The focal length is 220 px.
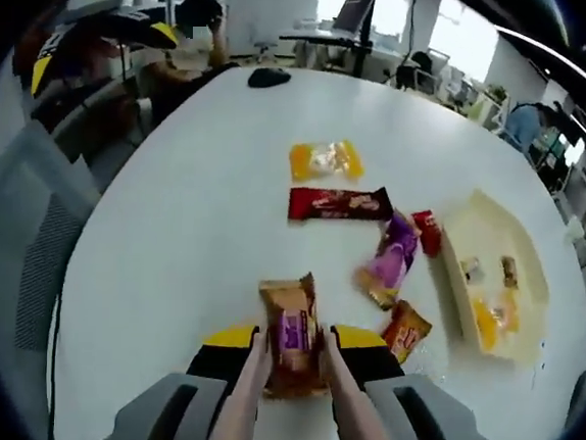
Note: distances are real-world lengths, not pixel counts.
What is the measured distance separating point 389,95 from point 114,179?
591mm

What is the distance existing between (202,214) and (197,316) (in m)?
0.092

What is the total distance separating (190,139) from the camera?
0.259 meters

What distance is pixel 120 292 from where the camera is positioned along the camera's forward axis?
0.133 meters

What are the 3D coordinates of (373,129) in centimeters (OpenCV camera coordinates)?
(12.6, -14.5, 30.5)

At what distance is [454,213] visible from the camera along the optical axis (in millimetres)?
209

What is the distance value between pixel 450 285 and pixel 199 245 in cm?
22.8

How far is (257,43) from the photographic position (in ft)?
10.198

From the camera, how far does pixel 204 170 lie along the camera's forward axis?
22.0 cm

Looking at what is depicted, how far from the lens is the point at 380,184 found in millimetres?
226

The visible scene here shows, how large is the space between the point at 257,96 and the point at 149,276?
0.348m

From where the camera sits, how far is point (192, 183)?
0.208 meters

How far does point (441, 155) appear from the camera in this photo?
28.9 cm

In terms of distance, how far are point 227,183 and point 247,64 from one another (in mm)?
4131

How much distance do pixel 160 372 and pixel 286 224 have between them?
6.26 inches

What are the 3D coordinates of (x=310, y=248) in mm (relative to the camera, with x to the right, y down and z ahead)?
(14, 23, 172)

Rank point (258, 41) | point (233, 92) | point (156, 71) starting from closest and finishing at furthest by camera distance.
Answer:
point (233, 92) → point (156, 71) → point (258, 41)

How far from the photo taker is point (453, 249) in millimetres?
147

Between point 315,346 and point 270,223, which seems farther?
point 270,223

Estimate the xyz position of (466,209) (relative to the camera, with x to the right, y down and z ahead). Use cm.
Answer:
(21.7, -1.5, 20.7)

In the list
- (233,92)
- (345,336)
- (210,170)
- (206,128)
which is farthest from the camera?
(233,92)

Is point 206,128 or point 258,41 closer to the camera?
point 206,128

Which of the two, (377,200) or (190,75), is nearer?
(377,200)
